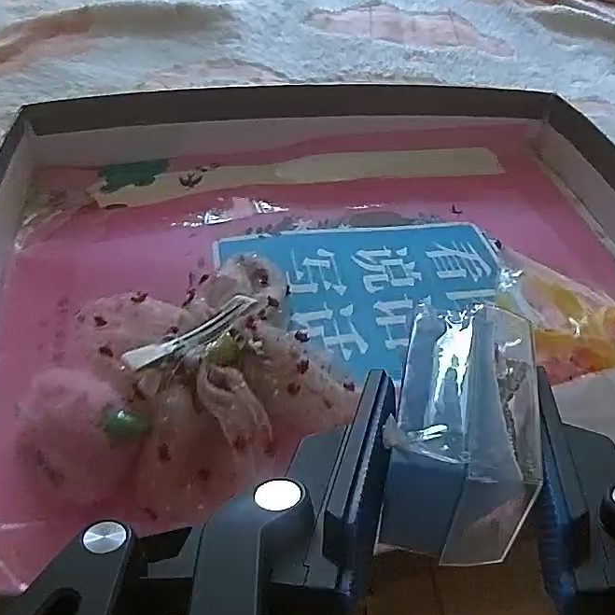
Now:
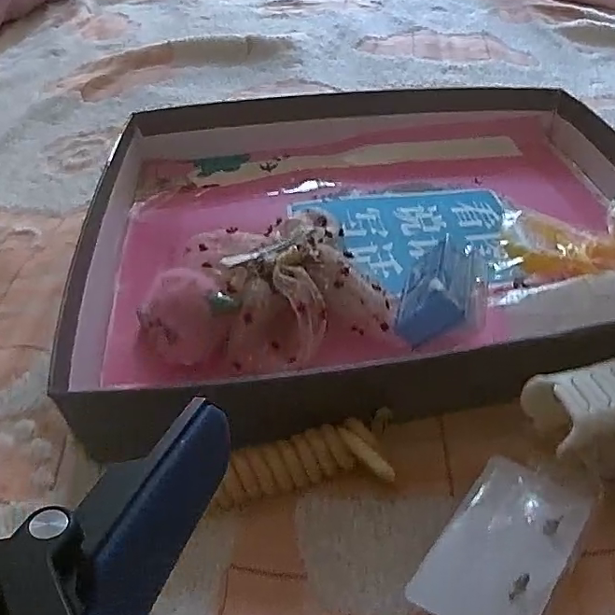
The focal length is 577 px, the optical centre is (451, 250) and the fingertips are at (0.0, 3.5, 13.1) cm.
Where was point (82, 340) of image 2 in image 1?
out of view
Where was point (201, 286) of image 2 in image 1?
[94, 401]
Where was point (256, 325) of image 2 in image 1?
[174, 460]
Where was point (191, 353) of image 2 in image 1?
[87, 491]
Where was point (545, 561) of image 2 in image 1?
out of view
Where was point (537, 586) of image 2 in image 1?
out of view
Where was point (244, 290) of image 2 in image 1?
[156, 403]
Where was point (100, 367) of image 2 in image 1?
out of view
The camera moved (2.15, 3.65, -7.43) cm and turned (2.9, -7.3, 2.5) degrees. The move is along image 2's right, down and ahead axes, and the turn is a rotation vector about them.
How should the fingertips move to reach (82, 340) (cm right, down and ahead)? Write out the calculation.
Match in image 1: out of view, so can't triangulate
Estimated depth ~ 19.3 cm
Right of the camera ~ -14.7 cm
Down from the camera ~ 3.6 cm
Offset = (right, down, depth) - fingertips = (-14.7, 3.6, 19.3) - (0.0, 3.5, 13.1) = (-14.7, 0.1, 6.2) cm
Is that point where the fingertips would close? no
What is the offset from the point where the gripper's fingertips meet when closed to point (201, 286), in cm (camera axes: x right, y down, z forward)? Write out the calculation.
Match in image 1: (94, 401)
Lens distortion: too large to triangulate
Estimated depth ~ 20.9 cm
Right of the camera ~ -9.8 cm
Down from the camera ~ 1.4 cm
Offset = (right, down, depth) - fingertips = (-9.8, 1.4, 20.9) - (0.0, 3.5, 13.1) = (-9.8, -2.1, 7.8) cm
Is that point where the fingertips would close? no
